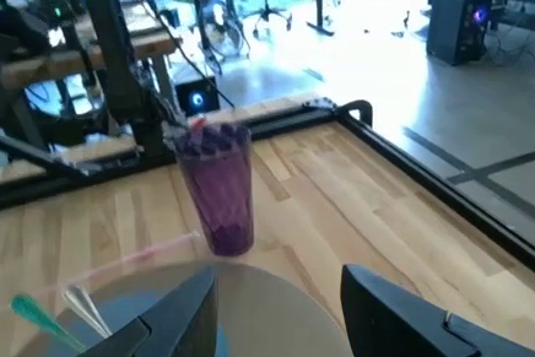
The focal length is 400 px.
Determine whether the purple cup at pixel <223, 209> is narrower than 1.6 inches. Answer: no
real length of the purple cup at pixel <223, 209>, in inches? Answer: approx. 6.5 inches
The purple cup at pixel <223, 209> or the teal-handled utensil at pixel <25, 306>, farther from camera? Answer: the purple cup
